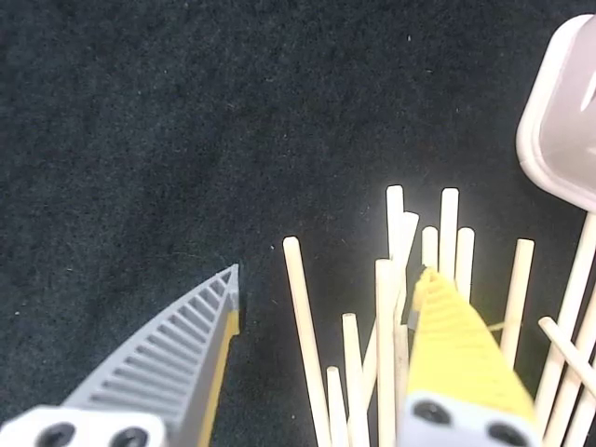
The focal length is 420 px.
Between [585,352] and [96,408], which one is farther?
[585,352]

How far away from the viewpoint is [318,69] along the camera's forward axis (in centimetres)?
15.8

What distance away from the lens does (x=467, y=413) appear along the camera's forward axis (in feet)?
0.244

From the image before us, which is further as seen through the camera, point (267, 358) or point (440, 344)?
point (267, 358)

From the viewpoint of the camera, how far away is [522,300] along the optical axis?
16.0 centimetres

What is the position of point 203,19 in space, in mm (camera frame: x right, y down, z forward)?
(-31, -73, 156)

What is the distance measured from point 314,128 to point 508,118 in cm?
7.5

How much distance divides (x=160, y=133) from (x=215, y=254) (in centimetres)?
4.8

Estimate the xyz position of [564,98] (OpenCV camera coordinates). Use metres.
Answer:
(0.101, -0.044, 0.154)

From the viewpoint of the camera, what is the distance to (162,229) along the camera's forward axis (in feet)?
0.498

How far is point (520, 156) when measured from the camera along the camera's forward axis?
0.533ft

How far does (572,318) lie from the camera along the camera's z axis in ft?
0.526

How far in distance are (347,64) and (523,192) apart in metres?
0.083

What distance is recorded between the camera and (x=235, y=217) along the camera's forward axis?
15.4cm

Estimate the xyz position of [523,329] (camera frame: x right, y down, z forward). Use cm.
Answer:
(8.9, 4.2, 16.0)

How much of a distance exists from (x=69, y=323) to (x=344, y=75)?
133 millimetres

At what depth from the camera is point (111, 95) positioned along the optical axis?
15.3 centimetres

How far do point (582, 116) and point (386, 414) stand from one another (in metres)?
0.125

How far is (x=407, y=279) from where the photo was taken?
6.21 inches

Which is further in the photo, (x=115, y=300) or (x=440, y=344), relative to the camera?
(x=115, y=300)
